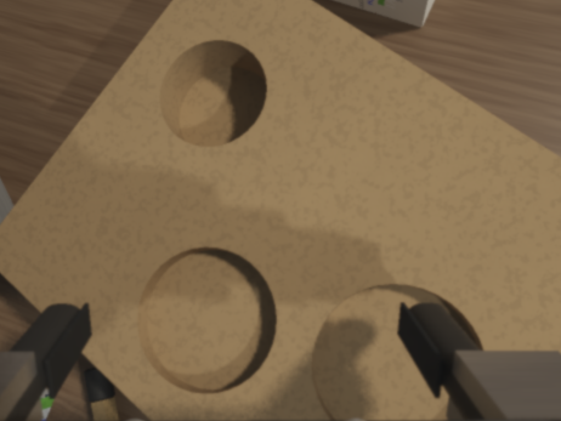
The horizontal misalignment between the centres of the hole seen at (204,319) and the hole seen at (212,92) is 82 millimeters.
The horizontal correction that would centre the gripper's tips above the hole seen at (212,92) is 83 millimeters.
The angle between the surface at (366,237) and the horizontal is 0 degrees.
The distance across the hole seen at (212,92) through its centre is 41 millimeters.
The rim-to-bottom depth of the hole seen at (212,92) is 22 millimeters.
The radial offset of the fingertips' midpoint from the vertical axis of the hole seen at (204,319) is 20 millimeters.
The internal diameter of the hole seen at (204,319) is 50 millimeters.
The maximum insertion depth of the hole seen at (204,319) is 9 millimeters.
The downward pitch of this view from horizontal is 76 degrees.
